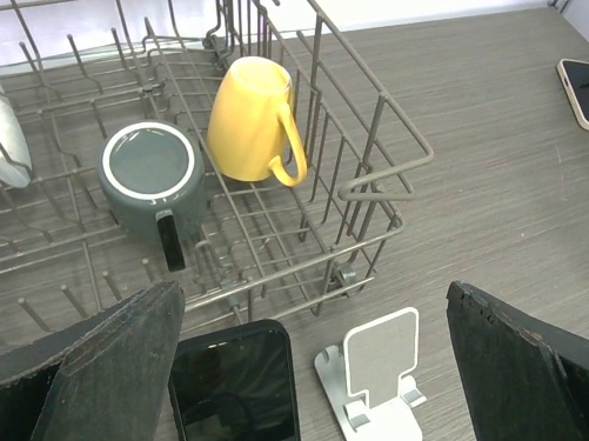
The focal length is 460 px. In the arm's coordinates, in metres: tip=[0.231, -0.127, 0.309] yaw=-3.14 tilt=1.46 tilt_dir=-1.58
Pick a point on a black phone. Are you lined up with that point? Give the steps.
Black phone: pixel (238, 415)
Where the gripper would land if lowered vertically: (279, 414)
Gap right in the picture ≈ -0.026 m
Gap up in the picture ≈ -0.003 m
Picture right, in the arm's axes = (cos(yaw), sin(yaw)) = (cos(-3.14), sin(-3.14)) = (-1.000, -0.002)
Picture up, in the arm's axes = (-sin(yaw), cos(yaw)) = (0.002, -1.000)
Move = gap right × picture right + gap up × picture up = -0.026 × (-1.000, -0.002) + (-0.003) × (0.002, -1.000) = (0.026, 0.003) m
Goal = tip + move = (0.231, -0.127) + (0.026, 0.003) = (0.257, -0.124) m
Distance to move = √(0.026² + 0.003²) = 0.026 m
Lined up (within 0.02 m)? 0.026 ≥ 0.02, so no
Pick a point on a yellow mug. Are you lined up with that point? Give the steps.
Yellow mug: pixel (254, 119)
Where the gripper would land if lowered vertically: (279, 414)
Gap right in the picture ≈ -0.036 m
Gap up in the picture ≈ 0.253 m
Picture right, in the arm's axes = (cos(yaw), sin(yaw)) = (cos(-3.14), sin(-3.14)) = (-1.000, -0.002)
Picture up, in the arm's axes = (-sin(yaw), cos(yaw)) = (0.002, -1.000)
Move = gap right × picture right + gap up × picture up = -0.036 × (-1.000, -0.002) + 0.253 × (0.002, -1.000) = (0.037, -0.253) m
Goal = tip + move = (0.231, -0.127) + (0.037, -0.253) = (0.268, -0.380) m
Distance to move = √(0.037² + (-0.253)²) = 0.256 m
Lined up (within 0.02 m)? 0.256 ≥ 0.02, so no
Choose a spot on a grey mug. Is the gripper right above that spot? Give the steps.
Grey mug: pixel (153, 167)
Where the gripper would land if lowered vertically: (279, 414)
Gap right in the picture ≈ -0.112 m
Gap up in the picture ≈ 0.184 m
Picture right, in the arm's axes = (cos(yaw), sin(yaw)) = (cos(-3.14), sin(-3.14)) = (-1.000, -0.002)
Picture up, in the arm's axes = (-sin(yaw), cos(yaw)) = (0.002, -1.000)
Move = gap right × picture right + gap up × picture up = -0.112 × (-1.000, -0.002) + 0.184 × (0.002, -1.000) = (0.112, -0.184) m
Goal = tip + move = (0.231, -0.127) + (0.112, -0.184) = (0.343, -0.311) m
Distance to move = √(0.112² + (-0.184)²) = 0.215 m
Lined up (within 0.02 m)? 0.215 ≥ 0.02, so no
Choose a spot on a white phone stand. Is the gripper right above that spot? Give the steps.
White phone stand: pixel (376, 387)
Where the gripper would land if lowered vertically: (279, 414)
Gap right in the picture ≈ 0.079 m
Gap up in the picture ≈ 0.034 m
Picture right, in the arm's axes = (cos(yaw), sin(yaw)) = (cos(-3.14), sin(-3.14)) = (-1.000, -0.002)
Picture up, in the arm's axes = (-sin(yaw), cos(yaw)) = (0.002, -1.000)
Move = gap right × picture right + gap up × picture up = 0.079 × (-1.000, -0.002) + 0.034 × (0.002, -1.000) = (-0.079, -0.034) m
Goal = tip + move = (0.231, -0.127) + (-0.079, -0.034) = (0.152, -0.161) m
Distance to move = √((-0.079)² + (-0.034)²) = 0.086 m
Lined up (within 0.02 m)? 0.086 ≥ 0.02, so no
